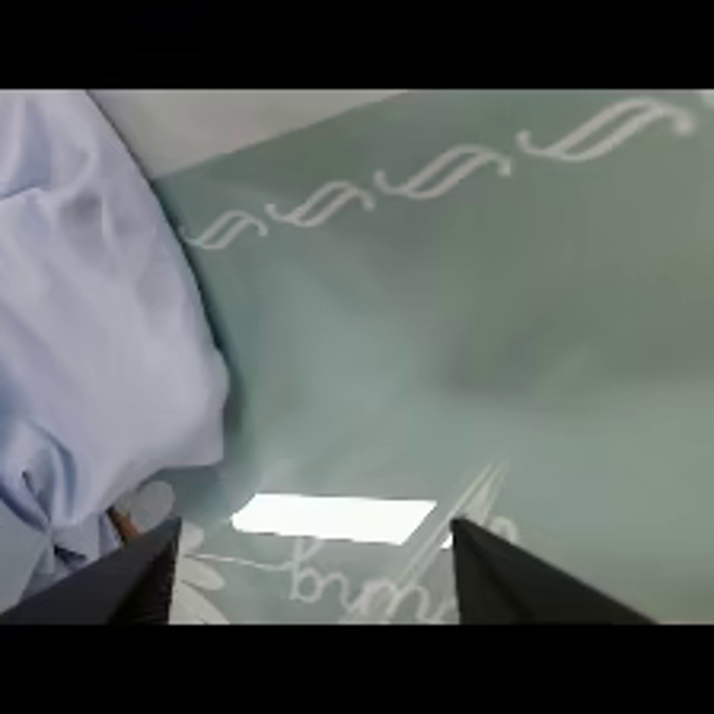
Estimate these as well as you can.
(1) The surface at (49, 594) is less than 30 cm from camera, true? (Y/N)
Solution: Y.
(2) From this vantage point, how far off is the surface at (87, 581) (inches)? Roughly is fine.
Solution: Around 6 in.
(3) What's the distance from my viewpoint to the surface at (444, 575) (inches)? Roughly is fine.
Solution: Around 8 in.
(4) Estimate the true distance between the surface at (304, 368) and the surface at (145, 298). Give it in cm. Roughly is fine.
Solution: Around 6 cm.
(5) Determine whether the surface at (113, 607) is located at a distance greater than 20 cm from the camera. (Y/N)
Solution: N.
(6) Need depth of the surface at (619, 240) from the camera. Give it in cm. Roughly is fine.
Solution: Around 15 cm.
